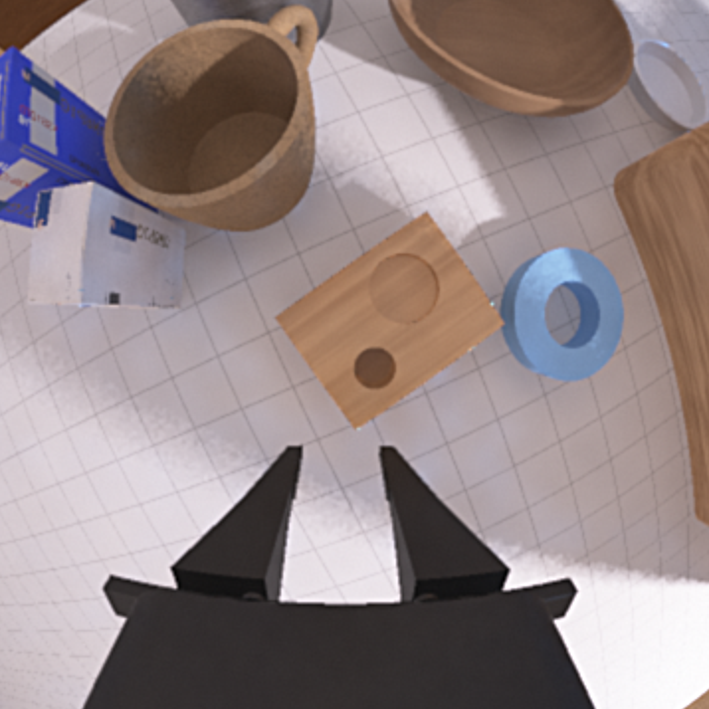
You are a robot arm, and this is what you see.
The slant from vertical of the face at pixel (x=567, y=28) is 51 degrees.
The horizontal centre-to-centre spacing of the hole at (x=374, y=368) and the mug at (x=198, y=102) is 4.6 in.
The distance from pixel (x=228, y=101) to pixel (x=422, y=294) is 5.3 in.
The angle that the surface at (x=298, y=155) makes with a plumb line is 2 degrees.
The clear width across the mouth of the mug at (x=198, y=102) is 2.8 in.
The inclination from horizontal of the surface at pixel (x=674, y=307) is 90 degrees.
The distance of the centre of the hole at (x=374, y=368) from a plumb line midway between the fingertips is 1.3 in.
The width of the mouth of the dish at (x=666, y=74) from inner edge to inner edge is 2.5 in.
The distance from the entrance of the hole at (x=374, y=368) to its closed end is 0.8 in.
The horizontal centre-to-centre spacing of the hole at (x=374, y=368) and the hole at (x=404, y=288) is 1.4 in.
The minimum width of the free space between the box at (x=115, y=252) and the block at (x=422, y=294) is 2.1 in.
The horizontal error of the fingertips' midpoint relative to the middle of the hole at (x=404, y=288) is 2.7 in.
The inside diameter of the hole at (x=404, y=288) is 1.2 in.
